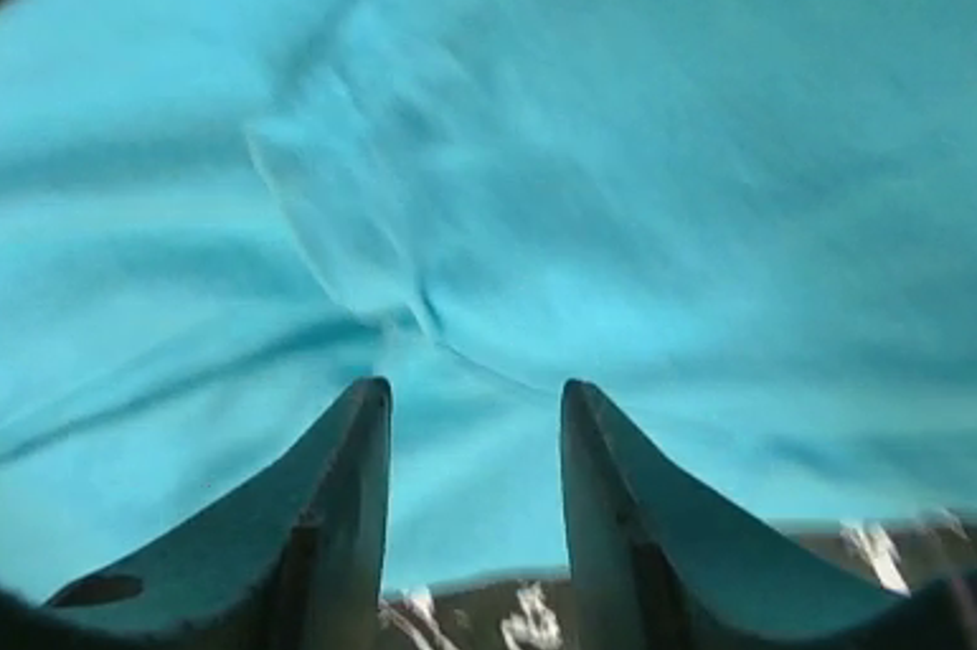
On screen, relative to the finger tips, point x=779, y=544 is lower.
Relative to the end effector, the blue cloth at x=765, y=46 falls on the right.
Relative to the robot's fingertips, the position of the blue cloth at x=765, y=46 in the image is higher.
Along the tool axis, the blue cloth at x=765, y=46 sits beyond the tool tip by 0.076 m.
